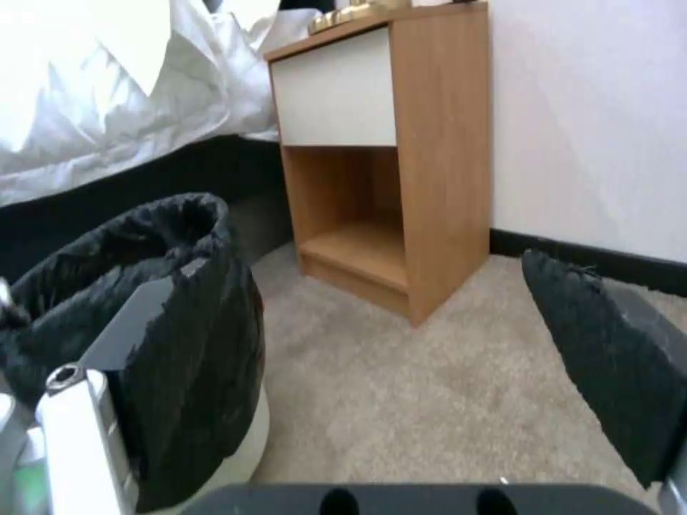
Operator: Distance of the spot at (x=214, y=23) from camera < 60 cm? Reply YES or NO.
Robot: NO
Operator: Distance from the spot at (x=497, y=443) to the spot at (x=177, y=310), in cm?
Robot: About 48.8 cm apart.
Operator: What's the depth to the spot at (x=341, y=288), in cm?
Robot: 89.1 cm or so.
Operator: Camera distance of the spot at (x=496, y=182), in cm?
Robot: Somewhere near 84.4 cm.
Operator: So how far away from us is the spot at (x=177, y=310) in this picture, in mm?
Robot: Somewhere near 93 mm.
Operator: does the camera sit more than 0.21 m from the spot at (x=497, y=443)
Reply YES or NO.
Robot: YES
